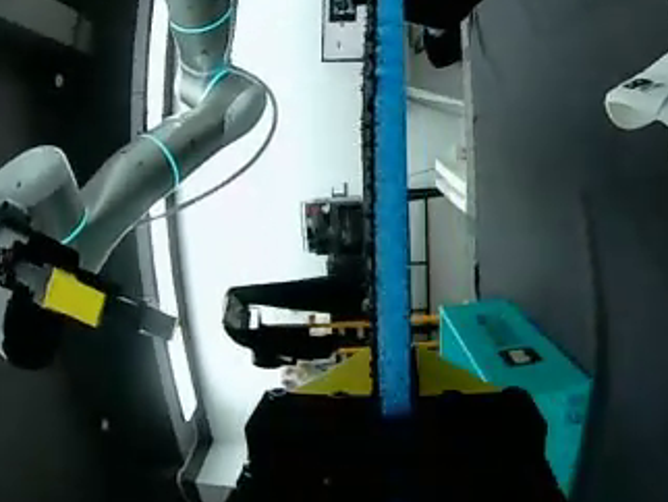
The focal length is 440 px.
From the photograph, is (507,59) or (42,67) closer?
(507,59)

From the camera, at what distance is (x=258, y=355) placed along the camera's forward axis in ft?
9.299

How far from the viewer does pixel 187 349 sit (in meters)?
3.693

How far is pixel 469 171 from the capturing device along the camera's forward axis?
3.475ft

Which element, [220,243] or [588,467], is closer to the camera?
[588,467]

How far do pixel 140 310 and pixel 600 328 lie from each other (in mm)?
512

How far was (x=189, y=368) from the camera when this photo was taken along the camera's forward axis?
371.6 cm

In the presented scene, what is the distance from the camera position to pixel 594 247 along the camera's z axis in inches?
19.14

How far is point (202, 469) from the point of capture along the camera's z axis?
352.6 centimetres

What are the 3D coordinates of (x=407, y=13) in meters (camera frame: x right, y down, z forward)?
(0.354, -1.209, 1.981)

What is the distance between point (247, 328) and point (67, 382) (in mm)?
1654

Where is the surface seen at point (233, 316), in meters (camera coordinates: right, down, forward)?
(-0.604, 0.399, 2.567)

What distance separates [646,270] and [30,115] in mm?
3349

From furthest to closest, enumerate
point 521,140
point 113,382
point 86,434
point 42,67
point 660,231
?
point 113,382 > point 86,434 > point 42,67 > point 521,140 > point 660,231

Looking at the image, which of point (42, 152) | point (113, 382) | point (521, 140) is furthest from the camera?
point (113, 382)

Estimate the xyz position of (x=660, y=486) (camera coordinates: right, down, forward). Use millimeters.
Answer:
(331, 279, 327)

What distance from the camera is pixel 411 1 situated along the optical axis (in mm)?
1926

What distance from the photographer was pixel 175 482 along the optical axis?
345.5 cm

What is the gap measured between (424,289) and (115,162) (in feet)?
10.177

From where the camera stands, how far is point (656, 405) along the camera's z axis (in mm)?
353

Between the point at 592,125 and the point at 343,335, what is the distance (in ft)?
8.413

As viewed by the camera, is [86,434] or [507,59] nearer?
[507,59]

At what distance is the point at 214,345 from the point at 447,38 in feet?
9.927
